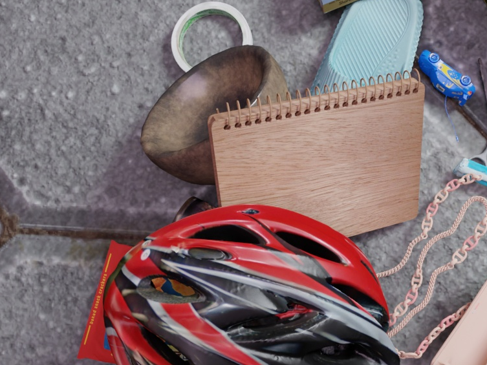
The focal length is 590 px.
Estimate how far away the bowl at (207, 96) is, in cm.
62.0
